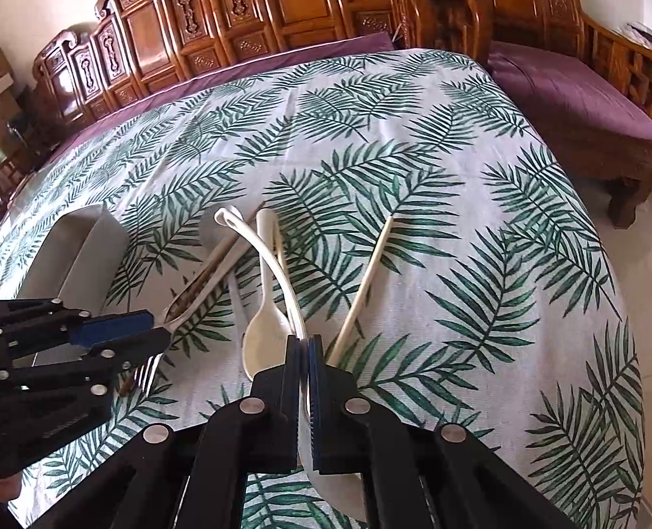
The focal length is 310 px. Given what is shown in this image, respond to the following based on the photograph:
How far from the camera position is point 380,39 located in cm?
81.4

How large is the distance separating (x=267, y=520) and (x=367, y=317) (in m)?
0.143

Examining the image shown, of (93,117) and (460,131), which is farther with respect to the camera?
(93,117)

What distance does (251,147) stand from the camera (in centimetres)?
34.2

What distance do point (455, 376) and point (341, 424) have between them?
0.373 feet

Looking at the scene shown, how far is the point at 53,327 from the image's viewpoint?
0.410 feet

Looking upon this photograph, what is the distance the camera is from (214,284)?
0.229m

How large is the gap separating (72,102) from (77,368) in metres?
1.924

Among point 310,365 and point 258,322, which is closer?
point 310,365

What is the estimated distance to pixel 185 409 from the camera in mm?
177

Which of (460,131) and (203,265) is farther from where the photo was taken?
(460,131)

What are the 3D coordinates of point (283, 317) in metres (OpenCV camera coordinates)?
(-0.028, 0.035, 0.199)

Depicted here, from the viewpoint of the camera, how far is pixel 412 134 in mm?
300

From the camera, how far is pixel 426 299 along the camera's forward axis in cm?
19.4

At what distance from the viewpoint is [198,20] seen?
87.1 cm

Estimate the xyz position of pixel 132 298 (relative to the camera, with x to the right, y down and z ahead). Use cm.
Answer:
(-17.8, 3.1, 24.3)

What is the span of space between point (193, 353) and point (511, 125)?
0.400 m
